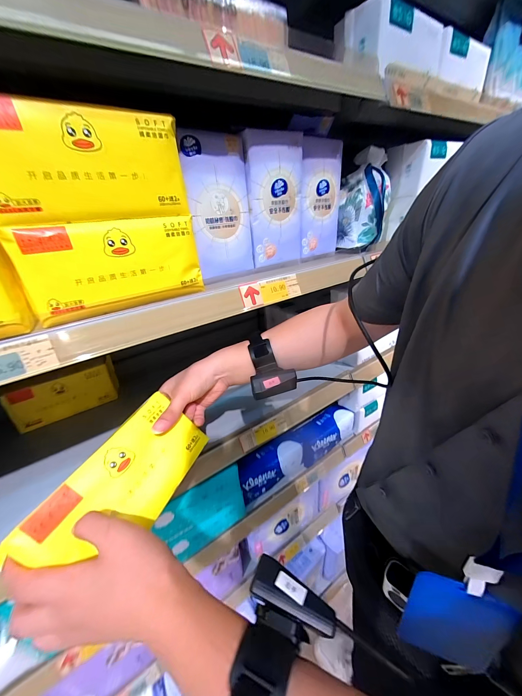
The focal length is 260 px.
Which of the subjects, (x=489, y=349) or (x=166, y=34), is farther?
(x=166, y=34)

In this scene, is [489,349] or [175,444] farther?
[175,444]

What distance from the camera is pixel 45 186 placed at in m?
0.255

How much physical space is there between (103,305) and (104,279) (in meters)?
0.031

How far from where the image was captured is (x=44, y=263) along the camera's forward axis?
0.884 ft

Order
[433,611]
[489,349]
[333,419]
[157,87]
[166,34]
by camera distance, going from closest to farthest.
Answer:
[489,349] < [433,611] < [166,34] < [157,87] < [333,419]

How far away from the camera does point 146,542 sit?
0.220m

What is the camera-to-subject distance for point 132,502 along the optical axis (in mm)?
285

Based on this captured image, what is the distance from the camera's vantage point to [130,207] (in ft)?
0.992

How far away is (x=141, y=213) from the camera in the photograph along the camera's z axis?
31.2cm

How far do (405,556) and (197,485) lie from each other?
34.8 centimetres

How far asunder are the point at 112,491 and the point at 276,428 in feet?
1.133

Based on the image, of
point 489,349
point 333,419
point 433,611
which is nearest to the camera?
point 489,349

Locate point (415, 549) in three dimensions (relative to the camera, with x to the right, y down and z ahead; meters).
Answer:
(0.164, 0.213, 0.273)

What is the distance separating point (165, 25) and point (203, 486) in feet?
2.069

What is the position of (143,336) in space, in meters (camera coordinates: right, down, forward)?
(-0.153, -0.014, 0.333)

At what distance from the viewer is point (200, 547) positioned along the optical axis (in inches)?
22.58

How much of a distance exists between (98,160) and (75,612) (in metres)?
0.409

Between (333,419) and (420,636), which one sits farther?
(333,419)

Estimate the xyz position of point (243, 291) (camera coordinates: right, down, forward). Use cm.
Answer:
(-2.8, -8.9, 40.4)

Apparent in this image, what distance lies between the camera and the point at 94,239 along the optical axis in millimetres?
289

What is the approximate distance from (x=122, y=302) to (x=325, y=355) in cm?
29.5

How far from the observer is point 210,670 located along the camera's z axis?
164mm
